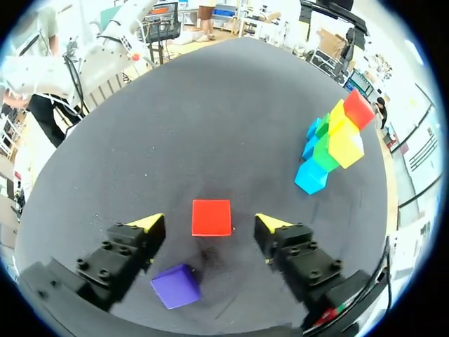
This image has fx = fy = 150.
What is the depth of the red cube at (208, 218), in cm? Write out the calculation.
Real span ≈ 3.0 cm
Endpoints: (192, 218), (230, 218)
Apparent span = 230 − 192 = 38 px
Distance = focal length × real span / apparent span = 150 × 3.0 / 38 = 11.8 cm
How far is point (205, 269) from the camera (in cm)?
11.5
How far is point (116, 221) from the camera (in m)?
0.12
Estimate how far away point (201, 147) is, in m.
0.18
